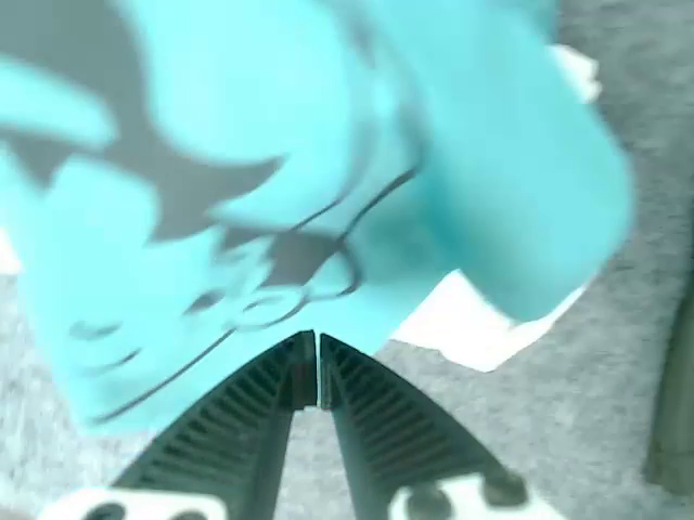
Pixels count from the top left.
<question>which is deeper the point at (113,211) or the point at (98,348)
Tell me briefly.</question>
<answer>The point at (98,348) is further.</answer>
<question>What depth would a depth sensor at the camera report for the point at (508,166)? Tell me briefly.</question>
<answer>Approximately 106 mm.</answer>
<question>What depth does the camera see the point at (198,280) at? Tell me briefly.</question>
<answer>Depth: 111 mm.</answer>
<question>How far apart, point to point, are the point at (489,156) and the point at (508,166)? Tell me briefly.</question>
<answer>The distance is about 5 mm.</answer>
<question>Need depth of the point at (286,82) from the camera. Tell me briefly.</question>
<answer>86 mm.</answer>
<question>Give the 3D distance separating the point at (198,280) and the point at (113,211). Tell me briefly.</question>
<answer>I'd say 25 mm.</answer>
<question>When you look at this photo, can you tell me which of the two, the point at (330,333) or the point at (489,156), is positioned farther away from the camera that took it? Tell me briefly.</question>
<answer>Farther: the point at (330,333)</answer>
<question>Let me check the distance from the point at (330,333) to the point at (286,82). Tell me briefly.</question>
<answer>Estimated: 92 mm.</answer>
